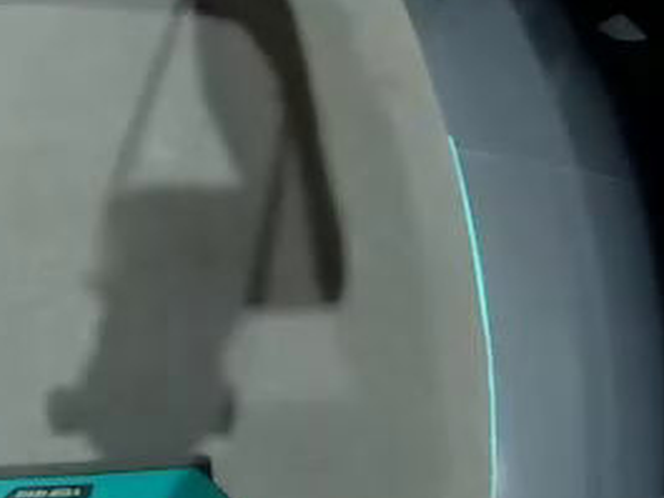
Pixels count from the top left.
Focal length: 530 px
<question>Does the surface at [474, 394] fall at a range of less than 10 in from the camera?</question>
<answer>No</answer>
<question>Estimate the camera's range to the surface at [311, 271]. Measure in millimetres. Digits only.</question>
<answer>444</answer>
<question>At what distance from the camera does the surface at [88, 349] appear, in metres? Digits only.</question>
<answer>0.360</answer>
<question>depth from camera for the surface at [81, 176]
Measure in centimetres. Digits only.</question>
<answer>39.4</answer>
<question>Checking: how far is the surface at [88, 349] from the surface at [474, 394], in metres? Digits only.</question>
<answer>0.347</answer>
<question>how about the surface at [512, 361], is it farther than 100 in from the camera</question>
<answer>No</answer>
